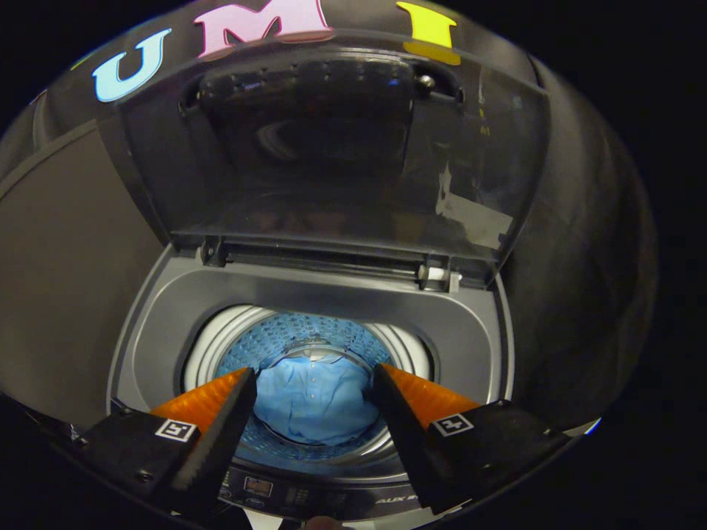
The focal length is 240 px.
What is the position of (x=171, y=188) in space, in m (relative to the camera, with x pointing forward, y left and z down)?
(0.167, 0.165, -0.086)

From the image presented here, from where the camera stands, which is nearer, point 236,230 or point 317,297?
point 236,230

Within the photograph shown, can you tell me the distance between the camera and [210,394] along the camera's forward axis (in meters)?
0.094

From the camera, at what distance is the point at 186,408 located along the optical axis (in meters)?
0.073

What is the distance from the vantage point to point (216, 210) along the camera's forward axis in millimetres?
190

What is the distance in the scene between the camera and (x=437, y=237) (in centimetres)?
20.0

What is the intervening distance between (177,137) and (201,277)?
0.168 m

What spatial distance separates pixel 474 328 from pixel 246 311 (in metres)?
0.249

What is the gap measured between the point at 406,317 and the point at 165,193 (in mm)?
281

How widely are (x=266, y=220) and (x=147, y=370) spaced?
0.216 meters

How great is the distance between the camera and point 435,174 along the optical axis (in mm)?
156

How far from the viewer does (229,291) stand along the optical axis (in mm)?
244

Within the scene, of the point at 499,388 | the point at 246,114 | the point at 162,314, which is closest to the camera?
the point at 246,114

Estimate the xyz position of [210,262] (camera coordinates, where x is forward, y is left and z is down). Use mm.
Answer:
(223, 149, -5)

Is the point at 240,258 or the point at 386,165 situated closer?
the point at 386,165

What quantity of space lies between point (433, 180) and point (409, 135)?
42 millimetres

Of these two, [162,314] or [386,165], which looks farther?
[162,314]

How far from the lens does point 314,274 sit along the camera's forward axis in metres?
0.221

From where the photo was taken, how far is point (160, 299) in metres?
0.193

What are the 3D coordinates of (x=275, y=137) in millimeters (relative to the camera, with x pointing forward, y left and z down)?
(139, 49, -103)

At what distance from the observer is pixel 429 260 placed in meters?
0.217

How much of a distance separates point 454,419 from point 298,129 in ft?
0.658

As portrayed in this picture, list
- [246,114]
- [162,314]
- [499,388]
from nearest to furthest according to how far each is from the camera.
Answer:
[246,114] < [499,388] < [162,314]
